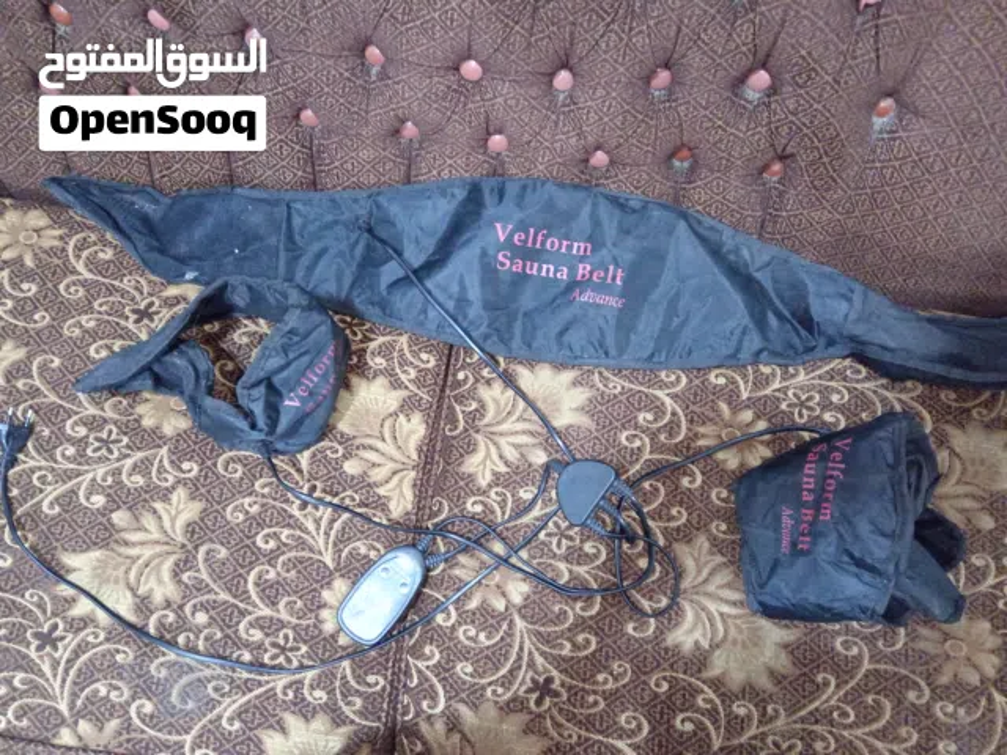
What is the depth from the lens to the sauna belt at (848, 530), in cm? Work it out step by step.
Edge pixels: (739, 535), (963, 536)
Physical size across the view ≈ 22.0 cm
Apparent size = √((963 − 739)² + (536 − 535)²) = 224 px
Focal length ≈ 790 px
Distance from the camera = focal length × physical size / apparent size = 790 × 22.0 / 224 = 77.6 cm
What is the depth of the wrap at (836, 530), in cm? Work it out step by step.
Edge pixels: (737, 529), (960, 530)
Physical size across the view ≈ 21.8 cm
Apparent size = √((960 − 737)² + (530 − 529)²) = 223 px
Distance from the camera = focal length × physical size / apparent size = 790 × 21.8 / 223 = 77.2 cm
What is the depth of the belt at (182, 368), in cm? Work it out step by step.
Edge pixels: (77, 380), (342, 380)
Physical size across the view ≈ 27.2 cm
Apparent size = 342 − 77 = 265 px
Distance from the camera = focal length × physical size / apparent size = 790 × 27.2 / 265 = 81.1 cm
